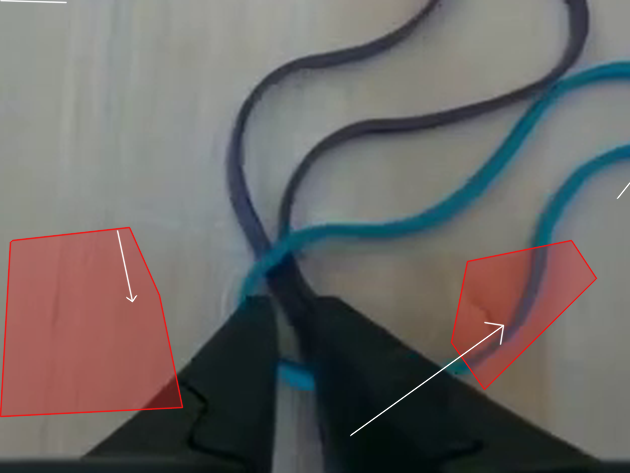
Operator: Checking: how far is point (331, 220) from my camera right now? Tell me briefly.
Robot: Looks like 4.6 in.
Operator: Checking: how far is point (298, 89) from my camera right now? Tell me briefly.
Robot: About 4.6 in from the camera.
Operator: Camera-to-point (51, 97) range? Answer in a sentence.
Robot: I'd estimate 4.3 in.
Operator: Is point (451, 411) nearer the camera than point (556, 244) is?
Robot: Yep
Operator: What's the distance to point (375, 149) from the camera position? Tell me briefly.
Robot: Close to 4.7 in.
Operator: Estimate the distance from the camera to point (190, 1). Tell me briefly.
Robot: Close to 4.5 in.
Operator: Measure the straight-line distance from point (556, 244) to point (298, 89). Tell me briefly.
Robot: Roughly 2.1 in.
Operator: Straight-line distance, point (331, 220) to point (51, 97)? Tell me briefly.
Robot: Close to 2.1 in.
